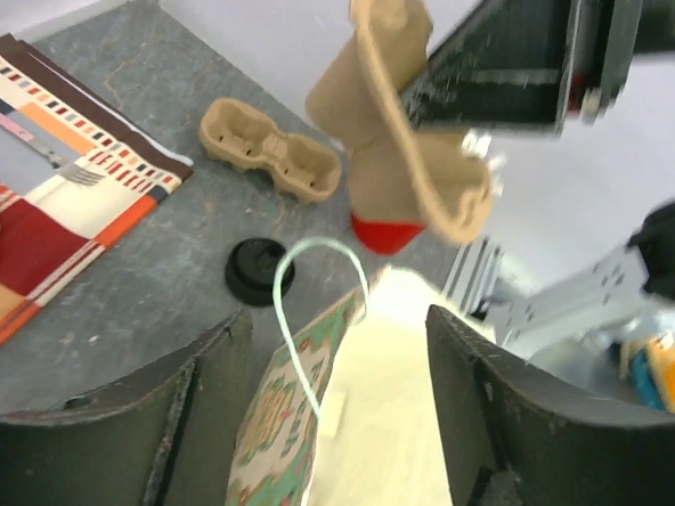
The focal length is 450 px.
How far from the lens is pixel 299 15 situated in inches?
28.46

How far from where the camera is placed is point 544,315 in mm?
490

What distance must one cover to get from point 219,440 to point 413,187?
10.4 cm

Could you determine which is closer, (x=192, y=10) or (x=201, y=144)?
(x=201, y=144)

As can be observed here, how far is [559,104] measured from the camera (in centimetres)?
19.0

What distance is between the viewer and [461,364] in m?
0.10

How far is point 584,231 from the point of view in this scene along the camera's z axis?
76.7 cm

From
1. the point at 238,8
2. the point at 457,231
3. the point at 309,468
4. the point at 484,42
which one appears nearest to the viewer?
the point at 457,231

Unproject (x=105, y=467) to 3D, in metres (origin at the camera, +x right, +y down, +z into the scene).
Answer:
(-0.030, 0.028, 0.058)

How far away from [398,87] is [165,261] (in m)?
0.43

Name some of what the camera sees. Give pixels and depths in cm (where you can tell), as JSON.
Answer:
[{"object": "brown cardboard cup carrier", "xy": [396, 122], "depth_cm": 14.5}, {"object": "loose black lid", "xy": [255, 270], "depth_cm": 56.6}, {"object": "bag", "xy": [325, 441]}]

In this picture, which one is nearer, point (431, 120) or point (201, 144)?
point (431, 120)

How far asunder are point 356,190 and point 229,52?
742mm

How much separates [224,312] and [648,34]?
0.50 metres

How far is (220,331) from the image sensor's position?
0.12 m

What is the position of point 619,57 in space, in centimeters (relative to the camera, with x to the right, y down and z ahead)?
(11.5, -8.0, 17.9)

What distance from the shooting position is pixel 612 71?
183 millimetres

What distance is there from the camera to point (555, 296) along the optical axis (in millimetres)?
489
